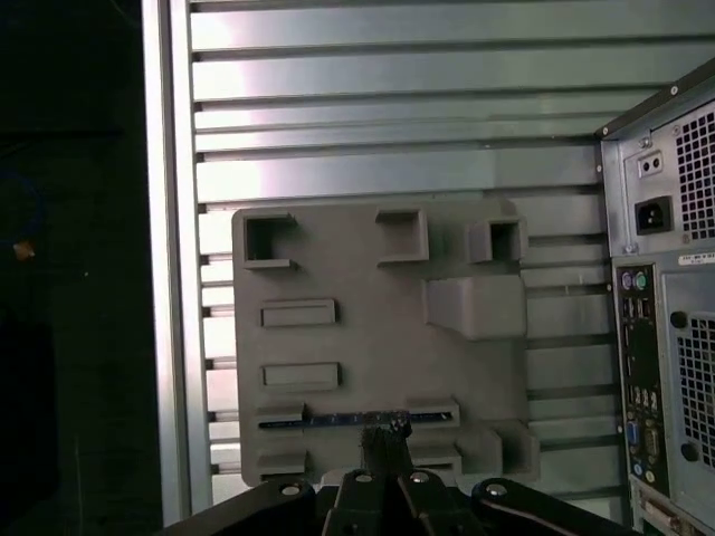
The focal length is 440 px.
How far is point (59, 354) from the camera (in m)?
1.130
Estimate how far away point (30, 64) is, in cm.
116.6
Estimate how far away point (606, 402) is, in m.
0.343
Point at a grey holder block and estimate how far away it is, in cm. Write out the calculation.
Pixel: (480, 307)
Edges: (473, 276), (476, 339)
Span in pixels = sqrt((476 - 473)**2 + (339 - 276)**2) = 63 px
True span ~ 2.8 cm
Depth = focal length * true span / span in pixels = 440 * 2.8 / 63 = 19.6 cm
